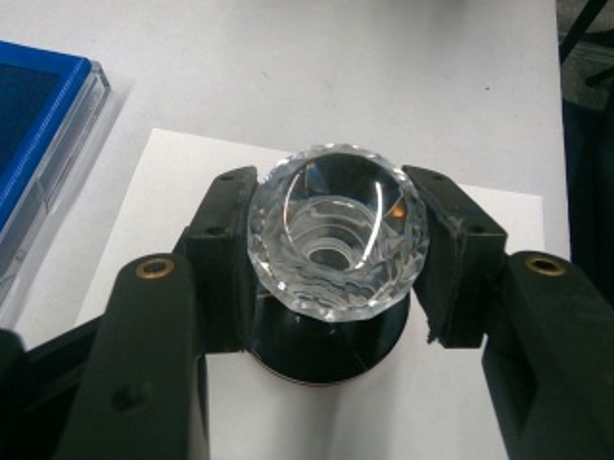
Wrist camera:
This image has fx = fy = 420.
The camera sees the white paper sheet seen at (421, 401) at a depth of 126 mm.
